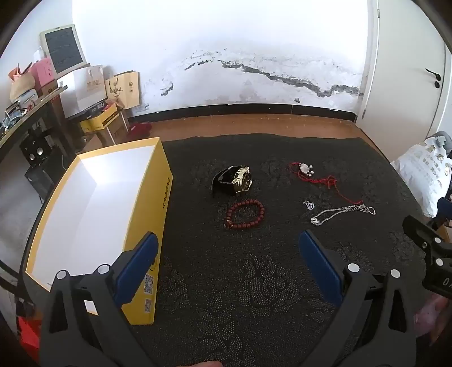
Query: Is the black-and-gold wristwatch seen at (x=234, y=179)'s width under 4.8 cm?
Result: No.
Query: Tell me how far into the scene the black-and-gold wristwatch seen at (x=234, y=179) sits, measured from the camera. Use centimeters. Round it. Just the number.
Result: 32
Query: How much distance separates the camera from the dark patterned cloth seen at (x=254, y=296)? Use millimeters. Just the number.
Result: 211
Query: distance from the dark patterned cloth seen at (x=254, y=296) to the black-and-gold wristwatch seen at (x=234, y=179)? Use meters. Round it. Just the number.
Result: 0.21
